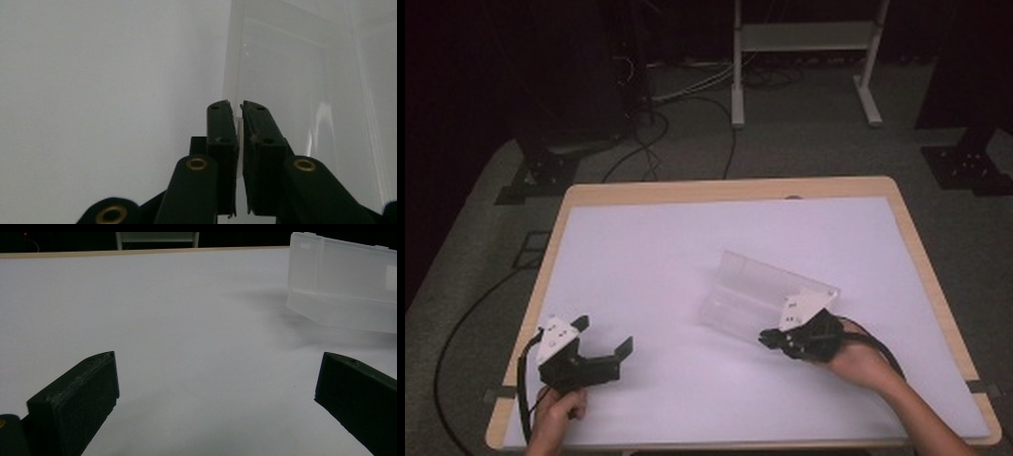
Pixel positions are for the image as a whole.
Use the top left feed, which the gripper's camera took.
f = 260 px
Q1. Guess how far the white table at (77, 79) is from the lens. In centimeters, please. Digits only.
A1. 16.4

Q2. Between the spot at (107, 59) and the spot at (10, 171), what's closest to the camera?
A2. spot at (10, 171)

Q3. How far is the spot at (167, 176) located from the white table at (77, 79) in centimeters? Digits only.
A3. 8.3

